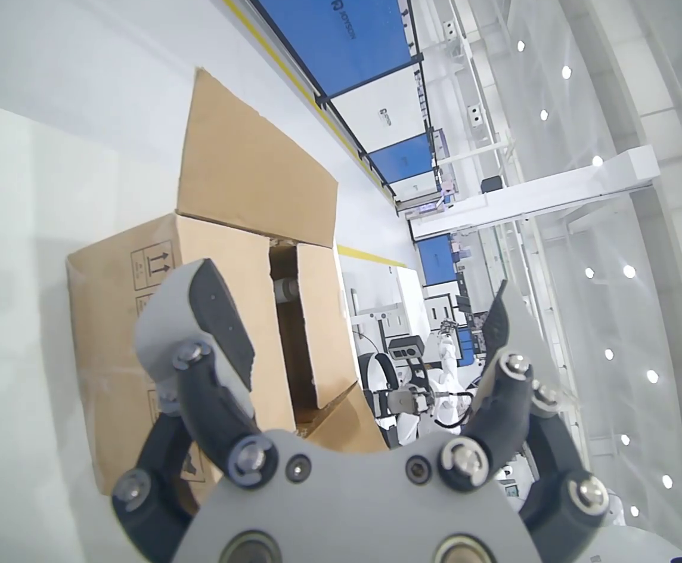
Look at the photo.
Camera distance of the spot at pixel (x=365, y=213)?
about 3.852 meters
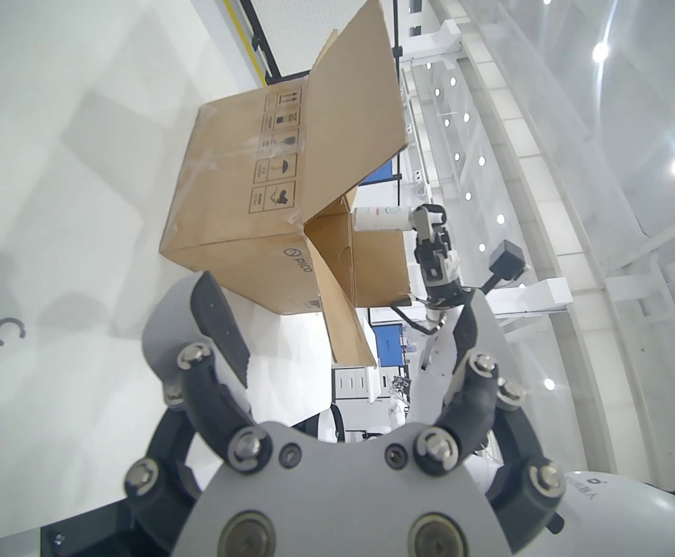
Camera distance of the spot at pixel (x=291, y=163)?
about 0.263 meters
